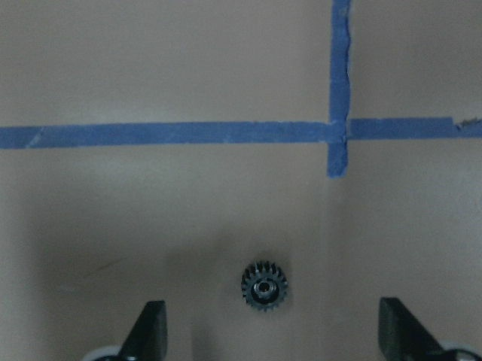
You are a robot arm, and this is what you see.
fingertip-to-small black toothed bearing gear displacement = left by 2 millimetres; up by 8 millimetres; forward by 8 millimetres
